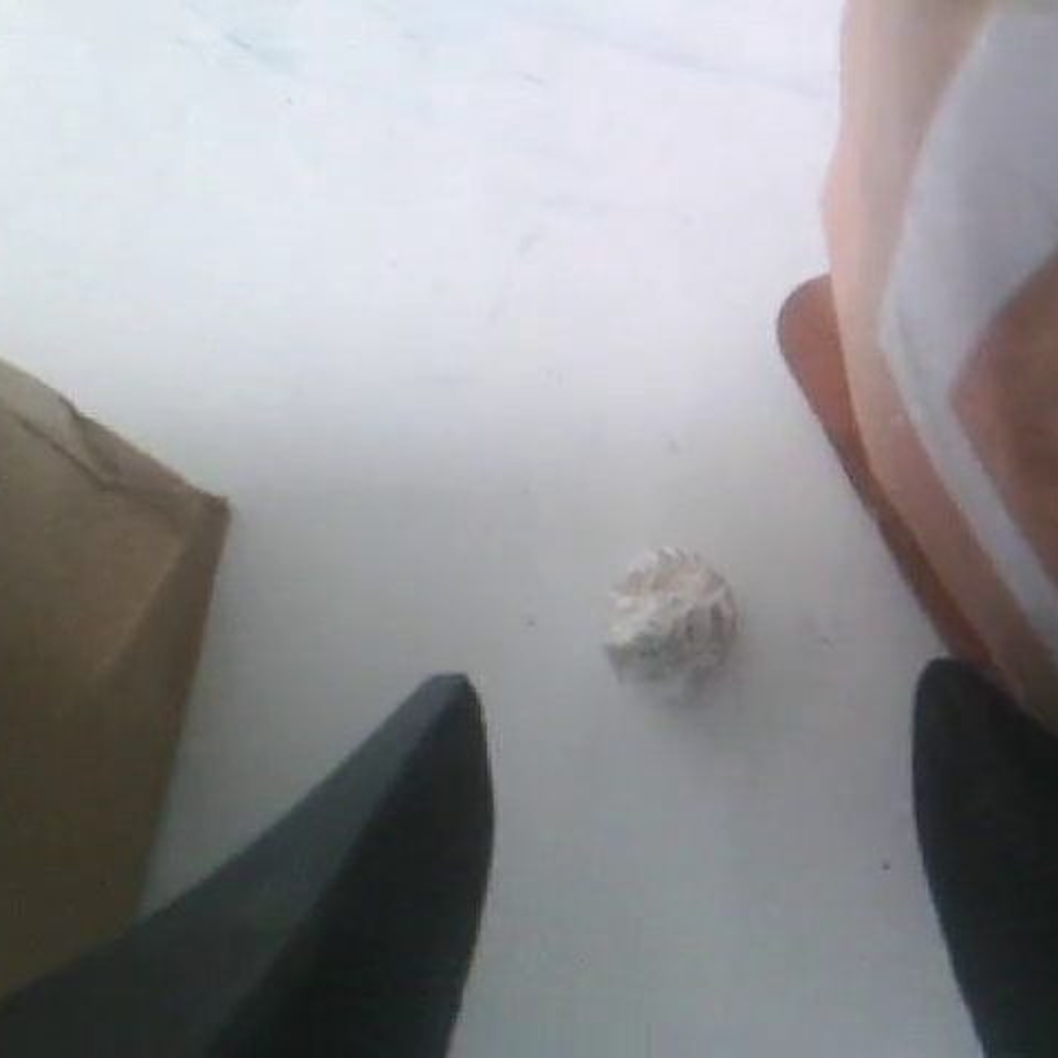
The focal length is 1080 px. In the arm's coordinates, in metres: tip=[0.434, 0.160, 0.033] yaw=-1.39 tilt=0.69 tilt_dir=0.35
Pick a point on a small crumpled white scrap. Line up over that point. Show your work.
Small crumpled white scrap: at (671, 618)
Spot straight below the gripper: (692, 780)
Gap right in the picture ≈ -0.003 m
Gap up in the picture ≈ 0.021 m
Picture right, in the arm's axes = (cos(yaw), sin(yaw)) = (cos(-1.39), sin(-1.39)) = (0.180, -0.984)
Picture up, in the arm's axes = (-sin(yaw), cos(yaw)) = (0.984, 0.180)
Move = gap right × picture right + gap up × picture up = -0.003 × (0.180, -0.984) + 0.021 × (0.984, 0.180) = (0.020, 0.007) m
Goal = tip + move = (0.434, 0.160) + (0.020, 0.007) = (0.454, 0.167) m
Distance to move = √(0.020² + 0.007²) = 0.021 m
Lined up before moving (within 0.02 m)? 0.021 ≥ 0.02, so no
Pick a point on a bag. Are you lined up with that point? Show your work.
Bag: at (60, 662)
Spot straight below the gripper: (692, 780)
Gap right in the picture ≈ -0.080 m
Gap up in the picture ≈ 0.014 m
Picture right, in the arm's axes = (cos(yaw), sin(yaw)) = (cos(-1.39), sin(-1.39)) = (0.180, -0.984)
Picture up, in the arm's axes = (-sin(yaw), cos(yaw)) = (0.984, 0.180)
Move = gap right × picture right + gap up × picture up = -0.080 × (0.180, -0.984) + 0.014 × (0.984, 0.180) = (-0.001, 0.081) m
Goal = tip + move = (0.434, 0.160) + (-0.001, 0.081) = (0.433, 0.241) m
Distance to move = √((-0.001)² + 0.081²) = 0.081 m
Lined up (within 0.02 m)? 0.081 ≥ 0.02, so no
